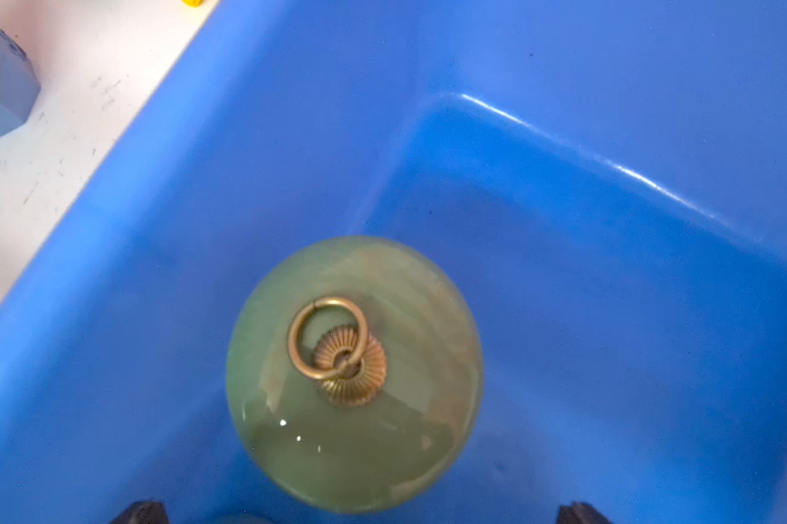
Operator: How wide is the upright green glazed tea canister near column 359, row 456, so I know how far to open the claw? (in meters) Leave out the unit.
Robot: 0.080
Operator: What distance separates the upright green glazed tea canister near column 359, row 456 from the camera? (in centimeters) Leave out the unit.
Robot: 11.6
